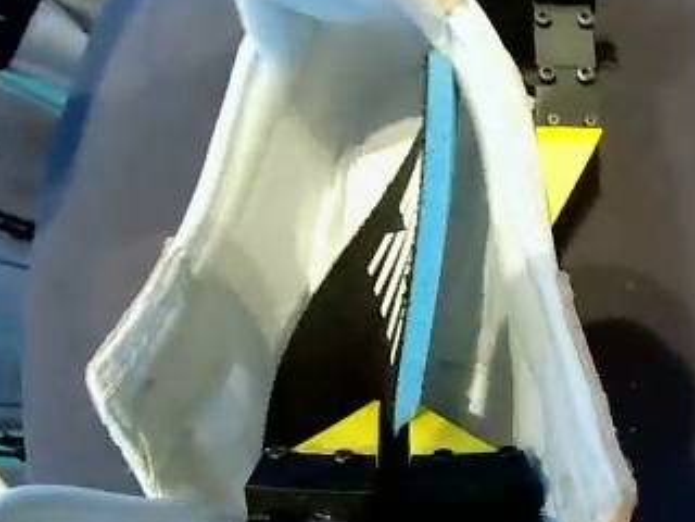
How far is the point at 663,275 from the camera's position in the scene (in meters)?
0.133

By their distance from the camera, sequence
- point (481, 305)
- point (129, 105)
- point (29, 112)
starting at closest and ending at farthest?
point (481, 305) → point (129, 105) → point (29, 112)

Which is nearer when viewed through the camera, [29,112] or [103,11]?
[103,11]

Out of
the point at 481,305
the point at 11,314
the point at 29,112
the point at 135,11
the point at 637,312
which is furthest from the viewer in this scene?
the point at 29,112

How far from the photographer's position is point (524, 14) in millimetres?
134

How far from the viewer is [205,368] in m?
0.118

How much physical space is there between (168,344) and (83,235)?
0.263 metres

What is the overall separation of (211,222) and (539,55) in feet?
0.361

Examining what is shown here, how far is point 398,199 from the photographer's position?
14.4 centimetres

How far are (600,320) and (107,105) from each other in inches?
15.25

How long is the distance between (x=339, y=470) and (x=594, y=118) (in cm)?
11.3

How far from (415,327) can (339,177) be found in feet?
0.249

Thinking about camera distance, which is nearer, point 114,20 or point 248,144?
point 248,144

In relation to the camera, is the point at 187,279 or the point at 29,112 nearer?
the point at 187,279

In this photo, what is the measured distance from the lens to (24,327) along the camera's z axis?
34.8cm

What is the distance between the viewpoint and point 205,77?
0.275m

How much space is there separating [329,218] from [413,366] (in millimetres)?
71

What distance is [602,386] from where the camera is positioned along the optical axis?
0.138m

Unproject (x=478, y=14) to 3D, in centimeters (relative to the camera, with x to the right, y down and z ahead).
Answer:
(2.8, -5.4, 8.7)

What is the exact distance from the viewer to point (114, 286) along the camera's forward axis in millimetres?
277

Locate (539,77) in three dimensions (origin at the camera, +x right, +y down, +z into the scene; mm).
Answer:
(58, -57, 124)

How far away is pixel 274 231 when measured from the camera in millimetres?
140

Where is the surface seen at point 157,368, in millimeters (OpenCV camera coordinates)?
(-47, 26, 103)
